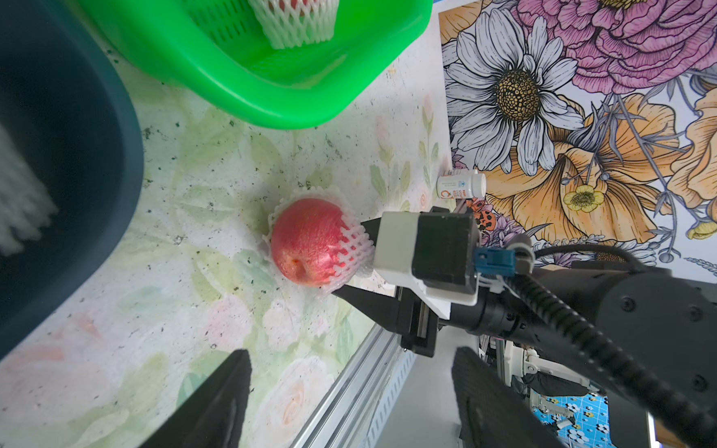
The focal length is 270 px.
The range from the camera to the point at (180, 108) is 159 millimeters.
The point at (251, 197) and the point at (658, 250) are 777 millimeters apart.
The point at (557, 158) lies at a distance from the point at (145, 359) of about 728 millimeters.
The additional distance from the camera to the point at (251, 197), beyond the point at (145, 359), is 50 millimeters.
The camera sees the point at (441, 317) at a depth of 191 millimeters.
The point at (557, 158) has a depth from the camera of 589 millimeters.
